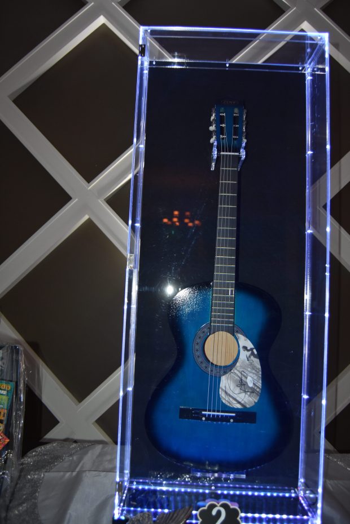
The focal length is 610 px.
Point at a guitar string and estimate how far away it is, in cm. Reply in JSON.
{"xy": [218, 272], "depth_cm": 146.3}
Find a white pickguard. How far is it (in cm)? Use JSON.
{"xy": [243, 377], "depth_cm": 144.0}
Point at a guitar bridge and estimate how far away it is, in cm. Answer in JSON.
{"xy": [217, 416], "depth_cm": 144.0}
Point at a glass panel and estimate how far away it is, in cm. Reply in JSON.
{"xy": [227, 278], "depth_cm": 146.1}
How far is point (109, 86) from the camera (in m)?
1.829
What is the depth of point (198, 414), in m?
1.443
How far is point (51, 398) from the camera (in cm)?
177.6
